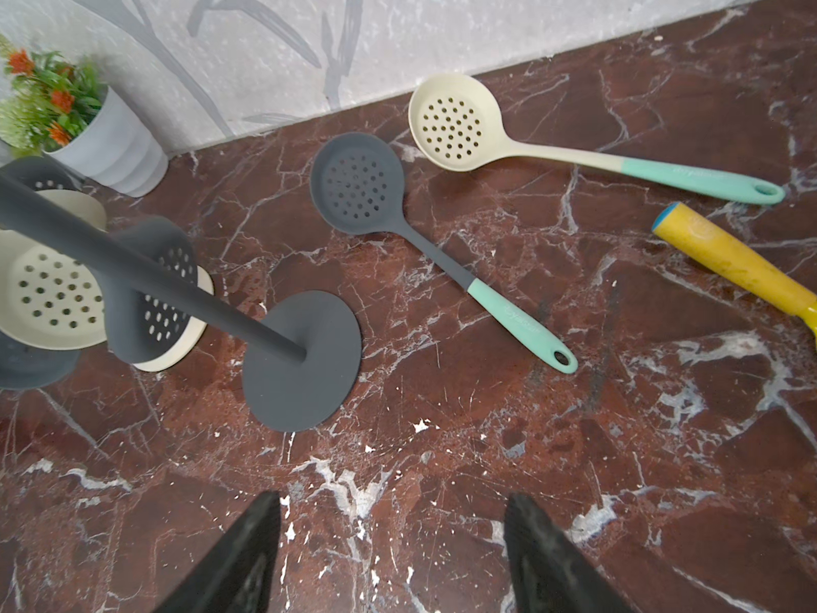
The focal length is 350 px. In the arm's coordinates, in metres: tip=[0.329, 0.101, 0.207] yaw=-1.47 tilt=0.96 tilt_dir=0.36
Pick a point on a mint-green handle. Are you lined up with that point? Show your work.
Mint-green handle: at (723, 184)
Going straight down, the gripper lands at: (478, 497)
Gap right in the image ≈ 0.214 m
Gap up in the image ≈ 0.212 m
Image right, in the arm's axes = (cos(yaw), sin(yaw)) = (cos(-1.47), sin(-1.47)) = (0.101, -0.995)
Image up, in the arm's axes = (-sin(yaw), cos(yaw)) = (0.995, 0.101)
Move = gap right * image right + gap up * image up = 0.214 * (0.101, -0.995) + 0.212 * (0.995, 0.101) = (0.233, -0.192) m
Target = tip + move = (0.329, 0.101) + (0.233, -0.192) = (0.562, -0.091) m
Distance to move = sqrt(0.233^2 + (-0.192)^2) = 0.302 m
Lined up (within 0.02 m)? 0.302 >= 0.02, so no
